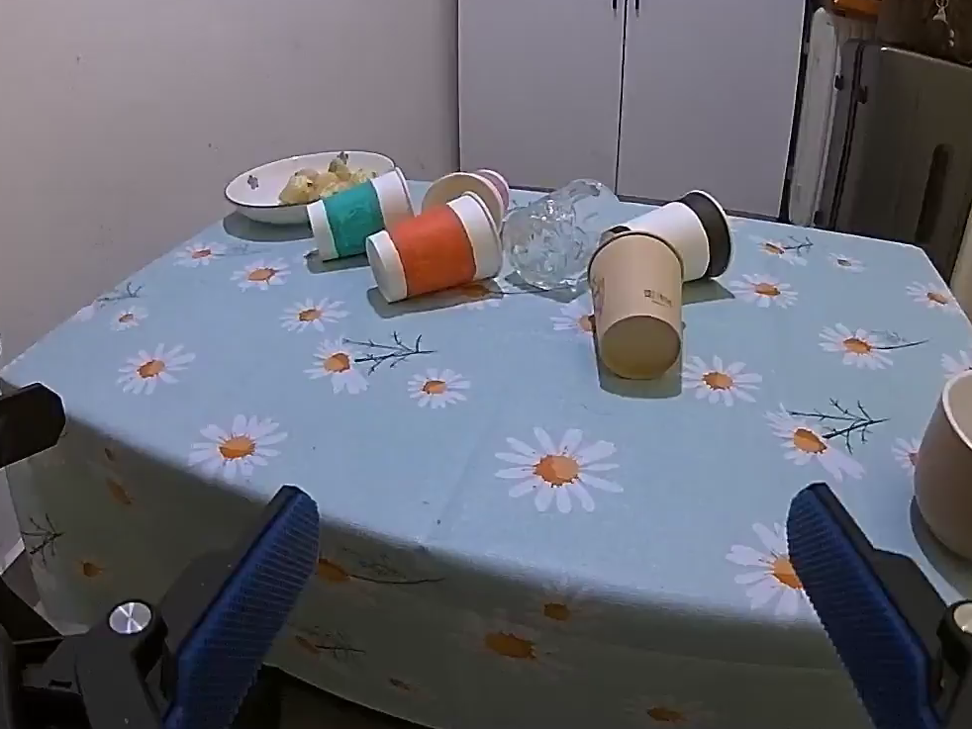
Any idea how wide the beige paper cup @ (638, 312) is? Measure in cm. About 5.5 centimeters.
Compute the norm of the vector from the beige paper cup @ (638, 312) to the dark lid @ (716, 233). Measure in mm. About 150 millimeters.
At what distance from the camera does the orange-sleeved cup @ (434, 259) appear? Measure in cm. About 45.3 centimeters.
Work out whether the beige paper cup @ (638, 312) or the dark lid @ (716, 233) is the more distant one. The dark lid.
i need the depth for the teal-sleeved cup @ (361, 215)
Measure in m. About 0.511 meters.
